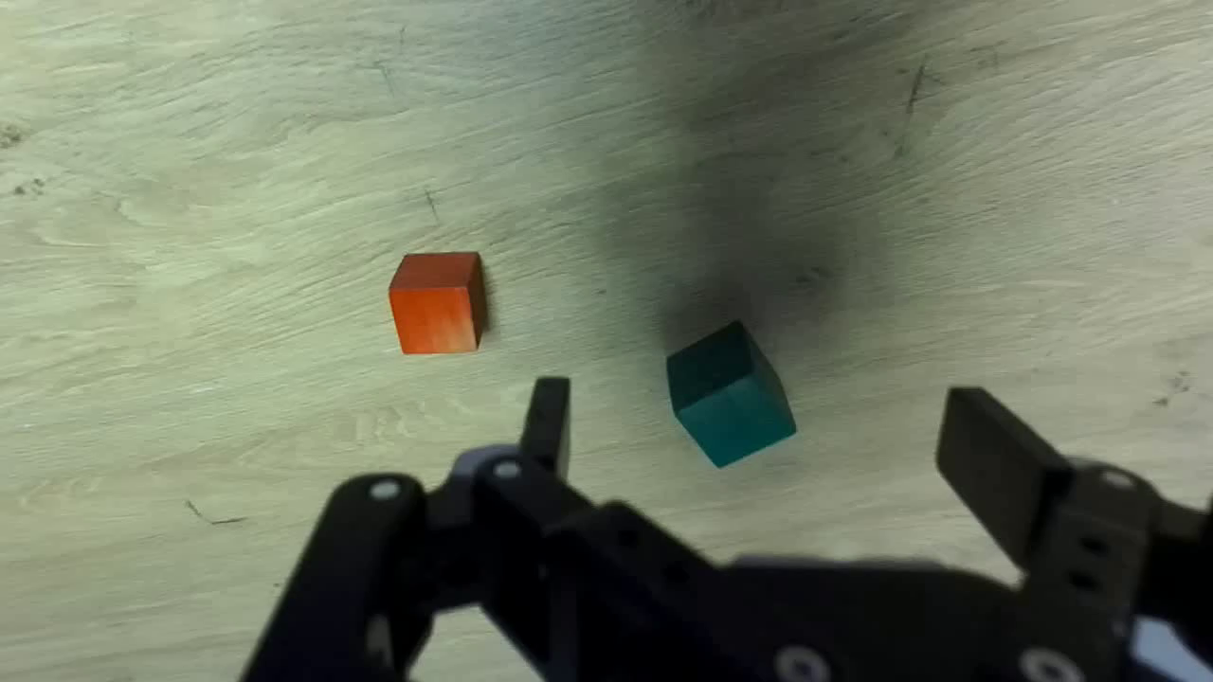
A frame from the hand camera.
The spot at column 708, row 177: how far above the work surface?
It's 0.0 cm up.
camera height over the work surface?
The camera is at 32.7 cm.
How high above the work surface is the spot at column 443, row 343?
Its height is 3.1 cm.
